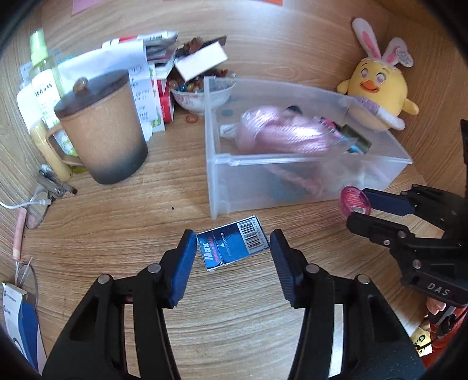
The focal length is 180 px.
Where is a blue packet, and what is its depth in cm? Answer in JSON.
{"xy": [230, 243], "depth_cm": 11.8}
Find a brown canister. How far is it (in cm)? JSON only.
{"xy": [98, 116], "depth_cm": 11.6}
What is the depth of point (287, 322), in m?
0.112
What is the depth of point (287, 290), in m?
0.076
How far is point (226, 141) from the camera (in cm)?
23.8
